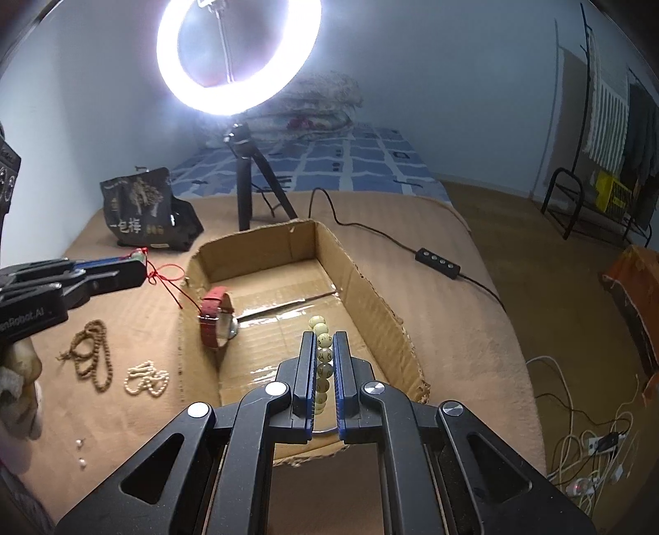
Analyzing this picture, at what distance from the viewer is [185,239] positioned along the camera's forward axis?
38.7cm

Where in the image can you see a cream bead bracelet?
(323, 354)

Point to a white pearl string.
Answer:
(146, 379)

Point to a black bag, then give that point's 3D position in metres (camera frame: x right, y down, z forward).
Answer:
[144,210], at (-0.321, -0.113, 0.360)

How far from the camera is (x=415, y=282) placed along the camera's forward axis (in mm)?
322

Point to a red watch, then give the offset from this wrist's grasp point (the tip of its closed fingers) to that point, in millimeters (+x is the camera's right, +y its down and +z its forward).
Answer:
(214, 317), offset (-101, 3, 85)

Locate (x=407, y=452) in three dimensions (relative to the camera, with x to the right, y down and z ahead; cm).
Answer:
(2.1, 4.5, 5.0)

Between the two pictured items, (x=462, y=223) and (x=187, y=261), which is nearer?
(x=187, y=261)

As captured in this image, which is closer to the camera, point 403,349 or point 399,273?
point 403,349

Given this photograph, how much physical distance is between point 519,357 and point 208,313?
349mm

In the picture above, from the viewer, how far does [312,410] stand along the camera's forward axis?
0.07m

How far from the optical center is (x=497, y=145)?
4.058ft

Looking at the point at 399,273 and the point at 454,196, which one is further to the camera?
the point at 454,196

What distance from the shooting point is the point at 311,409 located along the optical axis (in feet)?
0.24

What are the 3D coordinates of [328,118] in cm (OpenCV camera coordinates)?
(1.8, -65.4, 92.3)

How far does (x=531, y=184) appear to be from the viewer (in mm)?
1330

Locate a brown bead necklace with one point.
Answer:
(93,358)

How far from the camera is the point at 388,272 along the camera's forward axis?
1.112 ft

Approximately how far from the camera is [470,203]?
1283 millimetres

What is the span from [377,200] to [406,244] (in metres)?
0.16

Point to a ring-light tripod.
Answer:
[245, 181]

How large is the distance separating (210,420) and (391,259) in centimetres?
33.2

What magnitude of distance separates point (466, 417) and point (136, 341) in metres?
0.34
